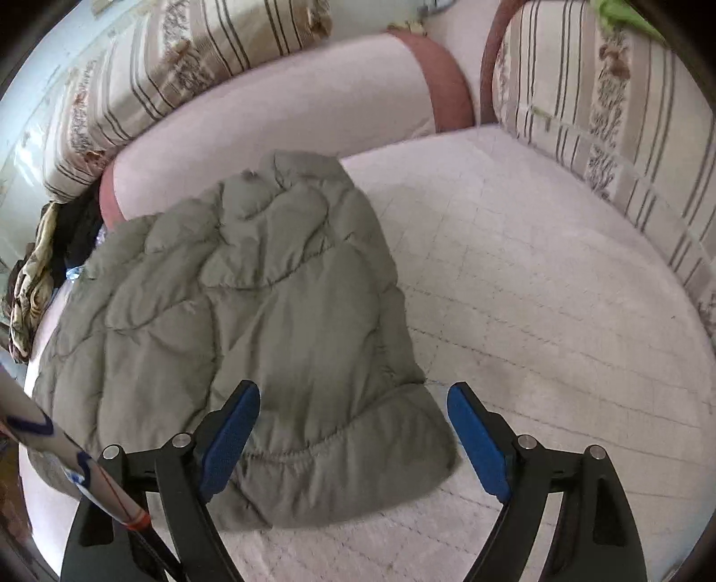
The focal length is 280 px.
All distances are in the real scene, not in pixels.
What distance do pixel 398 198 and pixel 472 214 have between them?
95 mm

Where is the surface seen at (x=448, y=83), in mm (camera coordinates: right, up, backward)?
(200, 475, -411)

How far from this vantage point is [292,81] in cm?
37.2

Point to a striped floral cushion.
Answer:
[148,76]

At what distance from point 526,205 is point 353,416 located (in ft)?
1.06

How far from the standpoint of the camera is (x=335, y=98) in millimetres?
400

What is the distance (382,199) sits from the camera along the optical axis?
33.2 cm

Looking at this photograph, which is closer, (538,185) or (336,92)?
(538,185)

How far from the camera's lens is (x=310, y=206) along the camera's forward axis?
0.20 m

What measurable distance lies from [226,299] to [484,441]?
15.3 cm

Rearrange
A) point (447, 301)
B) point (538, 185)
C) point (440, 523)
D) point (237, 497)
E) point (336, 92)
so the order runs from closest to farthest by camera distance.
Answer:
point (237, 497) < point (440, 523) < point (447, 301) < point (538, 185) < point (336, 92)

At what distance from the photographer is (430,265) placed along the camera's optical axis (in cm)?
25.9

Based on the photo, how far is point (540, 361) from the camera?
0.595ft

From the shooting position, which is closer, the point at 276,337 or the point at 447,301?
the point at 276,337

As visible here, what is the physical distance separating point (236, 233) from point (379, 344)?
0.14 meters

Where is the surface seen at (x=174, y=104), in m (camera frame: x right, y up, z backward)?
(-0.378, 0.428, -0.364)

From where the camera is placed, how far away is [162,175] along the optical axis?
39.8cm

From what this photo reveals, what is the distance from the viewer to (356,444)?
0.398 ft
